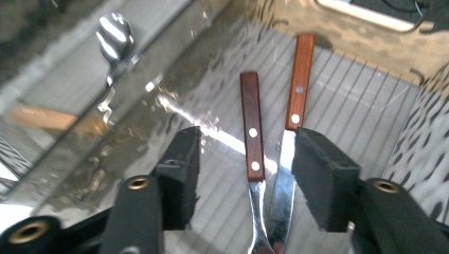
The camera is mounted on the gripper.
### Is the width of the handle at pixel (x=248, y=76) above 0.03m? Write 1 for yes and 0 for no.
0

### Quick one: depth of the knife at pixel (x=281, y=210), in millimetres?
165mm

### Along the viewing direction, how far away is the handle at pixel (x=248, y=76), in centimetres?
20.5cm

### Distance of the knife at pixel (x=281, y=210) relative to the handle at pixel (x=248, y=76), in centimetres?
11.3cm

